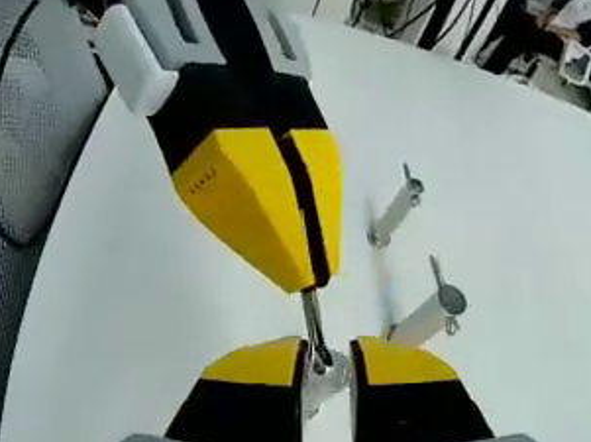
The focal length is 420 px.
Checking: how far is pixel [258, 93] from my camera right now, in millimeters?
Somewhere near 135 millimeters.

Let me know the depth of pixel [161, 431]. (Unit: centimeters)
Pixel [161, 431] sits about 18.7 centimeters away.

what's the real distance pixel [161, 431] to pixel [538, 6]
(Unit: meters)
They're about 2.606 meters apart.

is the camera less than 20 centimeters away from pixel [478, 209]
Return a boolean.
False

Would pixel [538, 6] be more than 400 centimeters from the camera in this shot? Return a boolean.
False

